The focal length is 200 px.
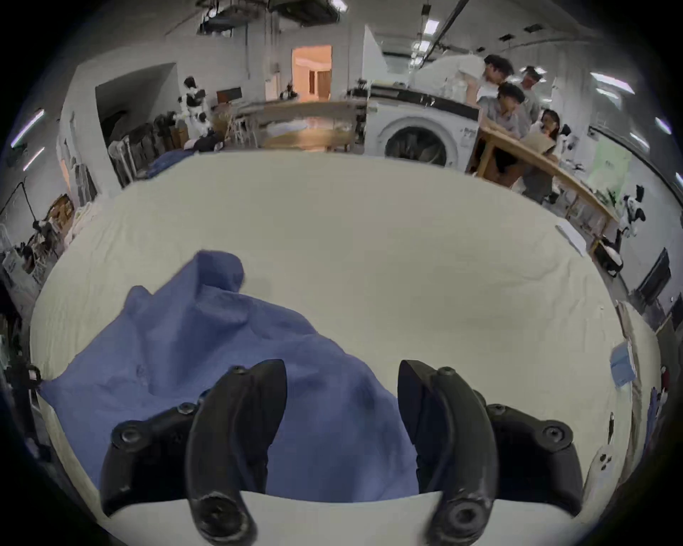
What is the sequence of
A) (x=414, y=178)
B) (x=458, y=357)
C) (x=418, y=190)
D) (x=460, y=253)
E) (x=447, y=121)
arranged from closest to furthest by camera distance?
(x=458, y=357), (x=460, y=253), (x=418, y=190), (x=414, y=178), (x=447, y=121)

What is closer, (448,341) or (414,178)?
(448,341)

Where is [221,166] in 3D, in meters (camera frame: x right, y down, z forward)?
(-0.387, -0.343, 0.519)

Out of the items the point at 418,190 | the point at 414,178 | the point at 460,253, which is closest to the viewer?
the point at 460,253

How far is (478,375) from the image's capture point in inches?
5.90

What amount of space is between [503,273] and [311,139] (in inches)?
57.07

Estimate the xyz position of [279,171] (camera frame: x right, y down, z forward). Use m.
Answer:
(-0.155, -0.255, 0.452)

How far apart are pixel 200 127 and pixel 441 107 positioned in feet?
11.67

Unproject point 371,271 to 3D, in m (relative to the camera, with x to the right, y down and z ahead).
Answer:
(0.035, -0.002, 0.234)

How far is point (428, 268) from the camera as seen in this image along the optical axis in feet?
0.79

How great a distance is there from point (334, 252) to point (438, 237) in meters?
0.16

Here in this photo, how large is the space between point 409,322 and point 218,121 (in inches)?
189.40

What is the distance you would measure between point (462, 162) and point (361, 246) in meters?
1.03

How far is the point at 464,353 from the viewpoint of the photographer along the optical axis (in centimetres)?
16.6

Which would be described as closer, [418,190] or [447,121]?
[418,190]

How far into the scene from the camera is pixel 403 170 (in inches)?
19.31

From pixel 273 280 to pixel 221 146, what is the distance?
12.515ft

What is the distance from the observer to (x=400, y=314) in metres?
0.20

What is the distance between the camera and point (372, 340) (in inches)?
6.99

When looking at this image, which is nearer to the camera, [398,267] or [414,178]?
[398,267]

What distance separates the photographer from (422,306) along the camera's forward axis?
0.20 m

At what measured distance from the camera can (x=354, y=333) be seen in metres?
0.18

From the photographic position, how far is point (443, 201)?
37.2cm
